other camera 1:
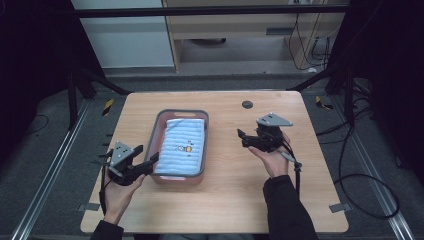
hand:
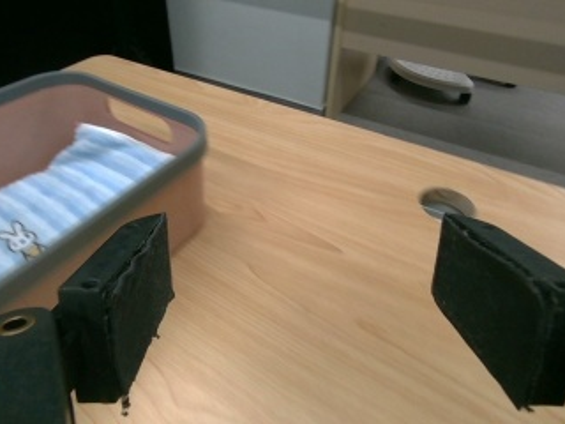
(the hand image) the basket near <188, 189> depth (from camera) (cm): 27.6
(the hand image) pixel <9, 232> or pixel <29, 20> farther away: pixel <29, 20>
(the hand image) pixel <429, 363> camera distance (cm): 24.5
